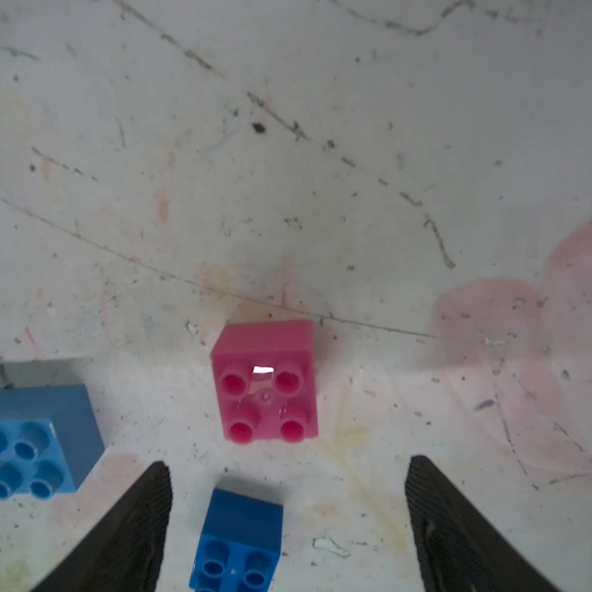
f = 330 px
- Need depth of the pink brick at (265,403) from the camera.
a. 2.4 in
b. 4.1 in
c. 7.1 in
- b
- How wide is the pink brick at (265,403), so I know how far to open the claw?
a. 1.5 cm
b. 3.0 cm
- b
